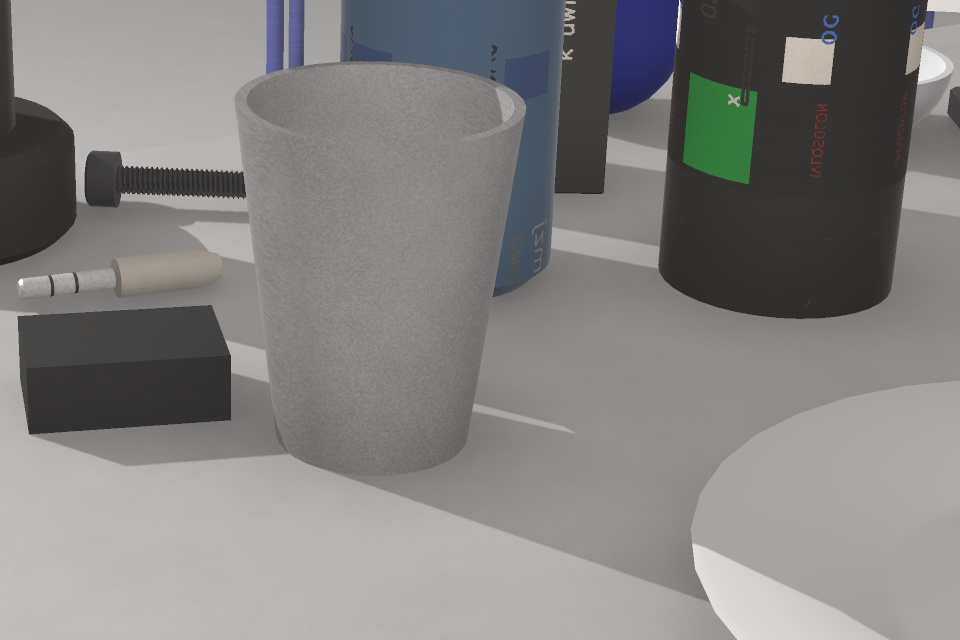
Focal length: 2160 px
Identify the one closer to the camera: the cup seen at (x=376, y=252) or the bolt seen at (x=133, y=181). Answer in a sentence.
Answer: Comparing the cup seen at (x=376, y=252) with the bolt seen at (x=133, y=181), the nearer to the camera is the cup.
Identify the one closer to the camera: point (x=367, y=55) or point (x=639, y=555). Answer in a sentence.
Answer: Comparing point (x=367, y=55) with point (x=639, y=555), the nearer to the camera is point (x=639, y=555).
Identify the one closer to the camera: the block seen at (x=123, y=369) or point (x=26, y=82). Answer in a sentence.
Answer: Comparing the block seen at (x=123, y=369) with point (x=26, y=82), the nearer to the camera is the block seen at (x=123, y=369).
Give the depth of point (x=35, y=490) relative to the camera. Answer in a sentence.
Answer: Point (x=35, y=490) has a depth from the camera of 54.5 centimeters.
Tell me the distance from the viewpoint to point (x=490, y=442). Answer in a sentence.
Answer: Looking through the camera, point (x=490, y=442) is about 58.2 centimeters away.
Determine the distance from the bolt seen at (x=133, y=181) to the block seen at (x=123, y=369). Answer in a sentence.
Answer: The real-world distance between the bolt seen at (x=133, y=181) and the block seen at (x=123, y=369) is approximately 17.2 centimeters.
